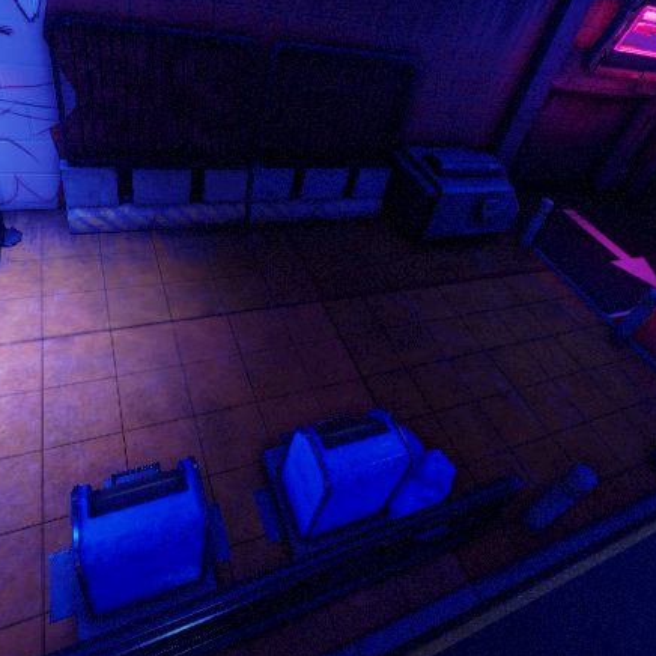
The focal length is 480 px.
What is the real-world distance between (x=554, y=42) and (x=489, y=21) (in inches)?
53.2

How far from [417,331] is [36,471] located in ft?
15.7

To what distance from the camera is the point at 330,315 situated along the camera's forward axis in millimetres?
6839

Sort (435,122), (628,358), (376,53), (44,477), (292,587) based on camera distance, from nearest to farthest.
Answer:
(292,587) → (44,477) → (376,53) → (628,358) → (435,122)

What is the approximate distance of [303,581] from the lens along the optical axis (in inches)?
147

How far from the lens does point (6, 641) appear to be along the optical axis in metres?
3.83

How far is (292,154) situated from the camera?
7.88m

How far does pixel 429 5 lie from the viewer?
6.79m

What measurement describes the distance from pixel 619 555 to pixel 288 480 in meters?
3.84

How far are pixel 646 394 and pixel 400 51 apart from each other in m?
6.42

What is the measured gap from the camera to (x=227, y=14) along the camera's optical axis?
5912mm

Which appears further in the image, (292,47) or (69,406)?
(292,47)

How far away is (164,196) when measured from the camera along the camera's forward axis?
695 cm

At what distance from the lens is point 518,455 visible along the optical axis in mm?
5942

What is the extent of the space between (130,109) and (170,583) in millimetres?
5710

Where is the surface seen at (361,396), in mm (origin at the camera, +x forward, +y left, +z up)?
(6013, -420, -809)

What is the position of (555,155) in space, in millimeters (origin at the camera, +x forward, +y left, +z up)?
(11390, -5637, 4276)

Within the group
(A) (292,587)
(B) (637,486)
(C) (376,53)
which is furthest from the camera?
(C) (376,53)

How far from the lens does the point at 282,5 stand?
6.06 m

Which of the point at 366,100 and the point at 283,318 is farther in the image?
the point at 366,100

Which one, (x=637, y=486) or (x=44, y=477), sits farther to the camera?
(x=637, y=486)

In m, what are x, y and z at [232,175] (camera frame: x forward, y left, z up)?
(7.11, 1.44, 2.33)

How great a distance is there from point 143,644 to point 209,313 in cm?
396
